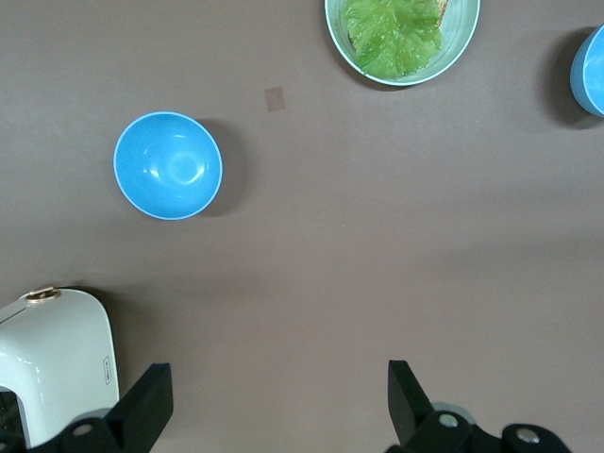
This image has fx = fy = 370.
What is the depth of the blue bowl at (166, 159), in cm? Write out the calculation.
Real size ≈ 13.4 cm
Opposite edges: (167, 111), (167, 219)
Size in pixels = 219 - 111 = 108 px
Distance from the camera = focal length * real size / size in pixels = 370 * 13.4 / 108 = 45.9 cm
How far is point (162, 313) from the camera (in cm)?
54.5
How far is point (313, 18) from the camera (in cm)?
47.7
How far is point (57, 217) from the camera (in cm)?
51.1
